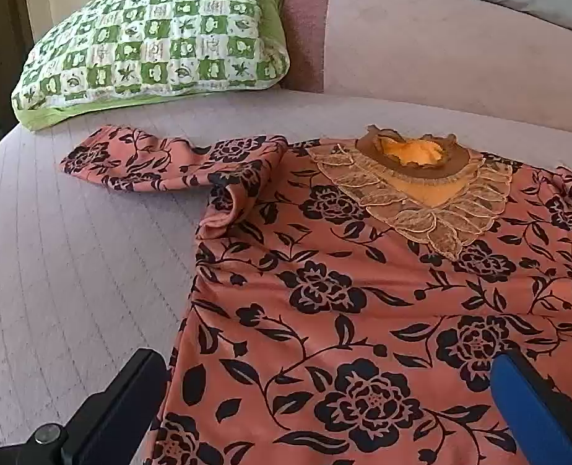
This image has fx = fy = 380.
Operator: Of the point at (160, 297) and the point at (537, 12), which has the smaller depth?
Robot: point at (160, 297)
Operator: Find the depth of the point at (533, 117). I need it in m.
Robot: 0.617
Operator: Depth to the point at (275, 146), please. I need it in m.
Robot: 0.442
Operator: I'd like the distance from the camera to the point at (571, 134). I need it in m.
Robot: 0.605
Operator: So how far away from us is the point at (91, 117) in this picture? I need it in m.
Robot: 0.609
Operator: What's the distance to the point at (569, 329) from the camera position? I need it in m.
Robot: 0.268
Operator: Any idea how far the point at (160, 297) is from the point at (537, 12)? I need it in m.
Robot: 0.842
